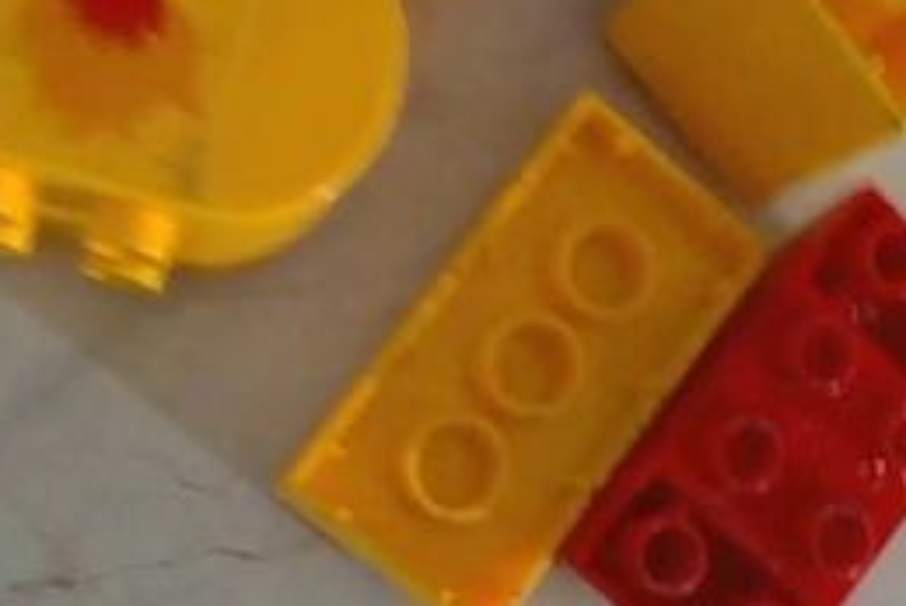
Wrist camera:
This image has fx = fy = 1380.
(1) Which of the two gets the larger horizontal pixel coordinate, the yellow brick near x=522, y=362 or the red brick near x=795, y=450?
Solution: the red brick
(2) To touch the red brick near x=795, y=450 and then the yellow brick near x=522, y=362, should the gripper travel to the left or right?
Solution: left
